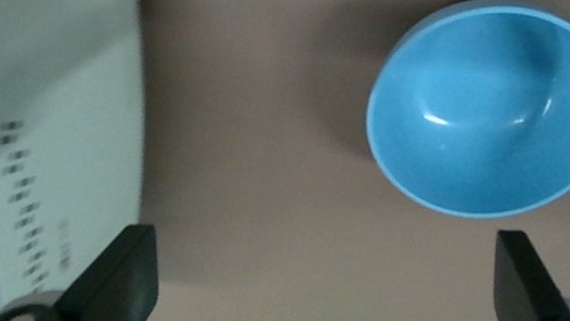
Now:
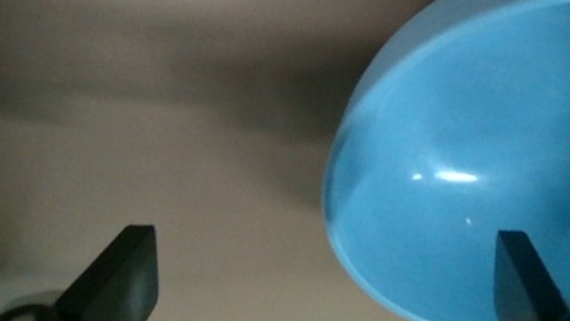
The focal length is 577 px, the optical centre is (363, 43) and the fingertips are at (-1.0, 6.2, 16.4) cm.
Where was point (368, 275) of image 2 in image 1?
[390, 170]
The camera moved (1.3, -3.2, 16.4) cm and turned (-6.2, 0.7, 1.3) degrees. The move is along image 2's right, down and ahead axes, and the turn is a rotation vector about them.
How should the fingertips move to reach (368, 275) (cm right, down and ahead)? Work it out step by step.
In image 1: (390, 170)
Lens distortion: small
Without the rotation = (390, 170) rotated by (6.2, -0.7, -1.3) degrees = (385, 105)
Shift in y = 105 − 275 = -170 px
Pixels from centre = 105 − 43 = 62 px
Depth = (focal length × move down − pixels from centre × move ahead) / shift = (577 × (-3.2) − 62 × 16.4) / (-170) = (-1846.4 − 1016.8) / (-170) = -2863.2 / (-170) = 16.8 cm
Right of the camera = (x − centre x) × depth / focal length = (368 − 363) × 16.8 / 577 = 0.1 cm
Down from the camera = (y − centre y) × depth / focal length = (275 − 43) × 16.8 / 577 = 6.8 cm
From the fingertips = (right, down, depth) − fingertips = (0.1, 6.8, 16.8) − (-1.0, 6.2, 16.4) = (1.1, 0.6, 0.4) cm
Between the fingers? yes
